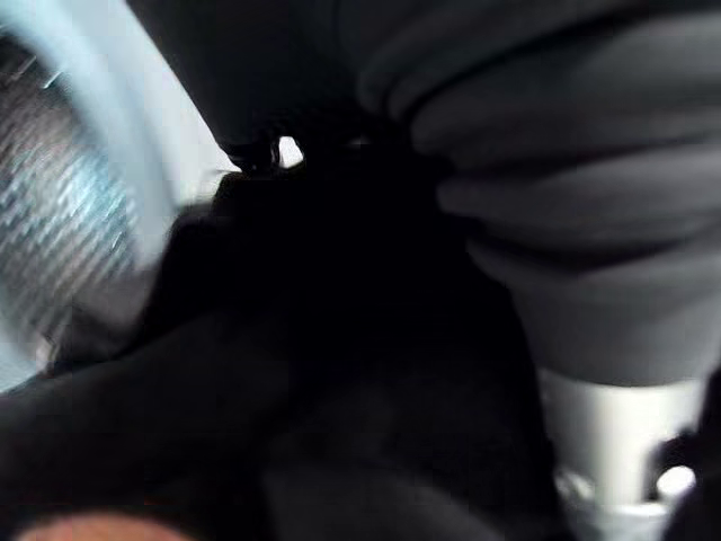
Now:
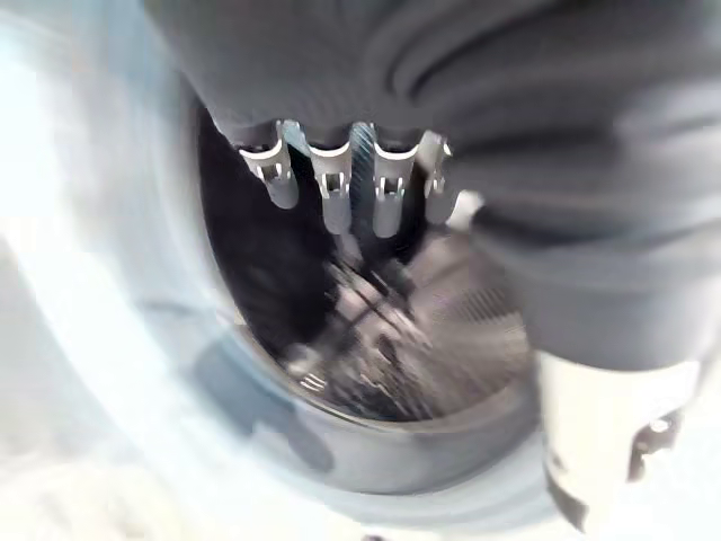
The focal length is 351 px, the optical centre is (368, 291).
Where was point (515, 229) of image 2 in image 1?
on the gripper
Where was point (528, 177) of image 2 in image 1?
on the gripper
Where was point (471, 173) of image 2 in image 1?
on the gripper
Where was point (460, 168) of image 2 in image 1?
on the gripper
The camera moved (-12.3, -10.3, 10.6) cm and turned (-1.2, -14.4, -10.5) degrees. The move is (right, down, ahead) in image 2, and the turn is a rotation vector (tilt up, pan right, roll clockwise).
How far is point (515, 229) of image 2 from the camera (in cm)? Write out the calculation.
In image 1: it moves with the camera, so can't triangulate
Depth by eye ≈ 6.6 cm
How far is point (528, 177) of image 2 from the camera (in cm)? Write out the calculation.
In image 1: it moves with the camera, so can't triangulate
Depth by eye ≈ 5.8 cm
